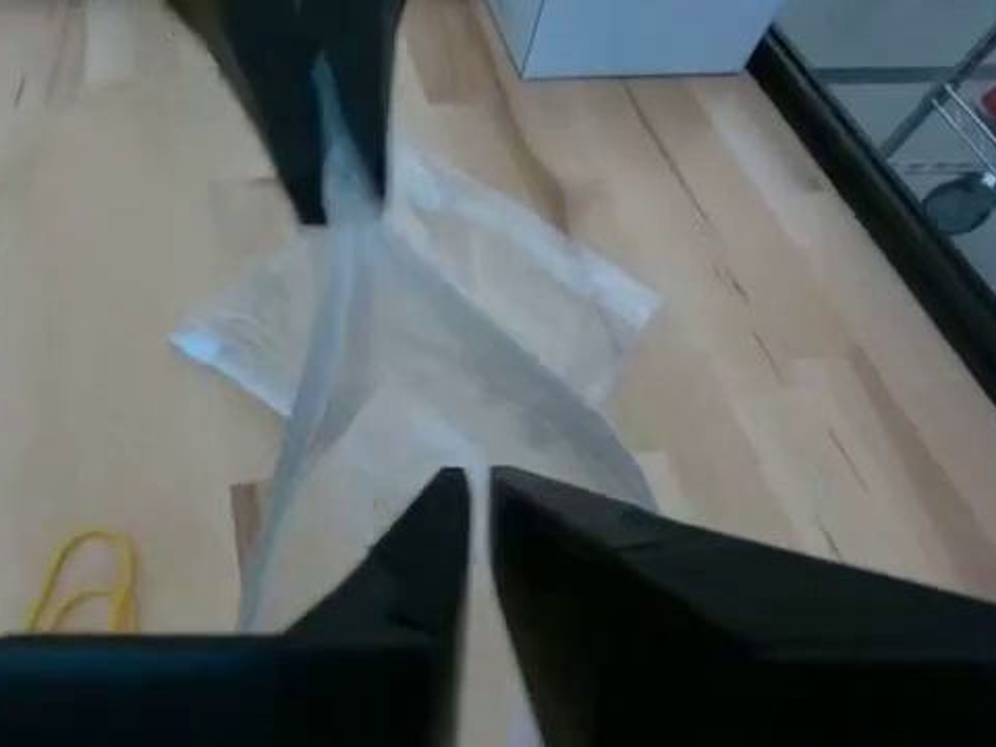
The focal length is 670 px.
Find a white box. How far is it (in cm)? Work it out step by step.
Pixel: (569, 38)
Endpoints: (505, 39), (760, 39)
Size in pixels = 760 - 505 = 255 px
Physical size: about 16.0 cm
Depth = focal length * physical size / size in pixels = 670 * 16.0 / 255 = 42.0 cm
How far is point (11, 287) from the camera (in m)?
0.277
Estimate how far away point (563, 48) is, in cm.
38.7
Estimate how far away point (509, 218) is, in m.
0.337
